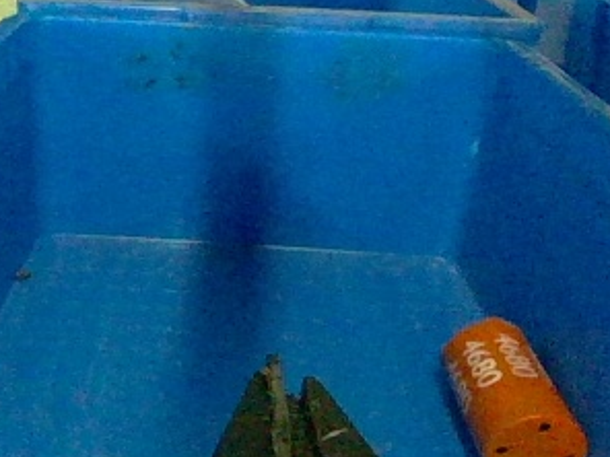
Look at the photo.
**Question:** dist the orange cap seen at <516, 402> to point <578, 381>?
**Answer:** 3.5 cm

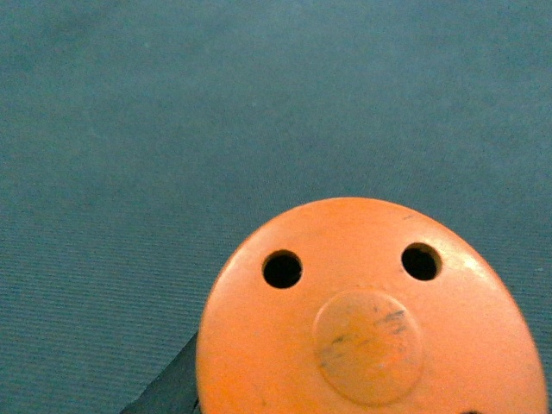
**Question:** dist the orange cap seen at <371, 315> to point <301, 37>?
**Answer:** 39.7 cm

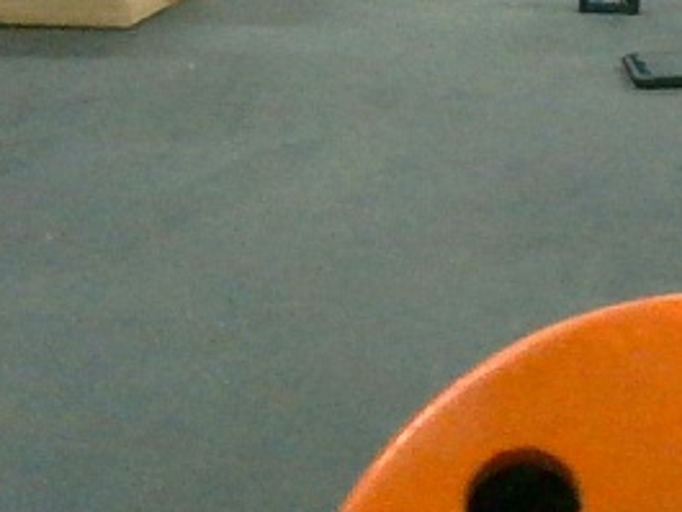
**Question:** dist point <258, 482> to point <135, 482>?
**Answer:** 5.5 cm

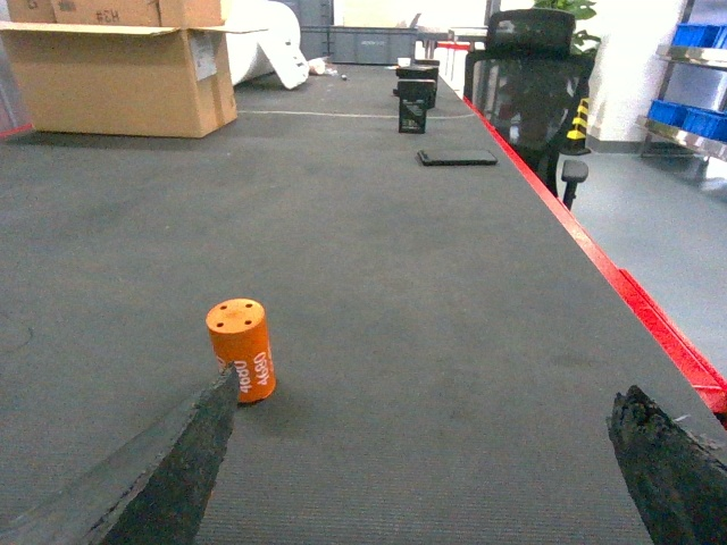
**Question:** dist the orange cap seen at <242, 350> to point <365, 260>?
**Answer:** 28.9 cm

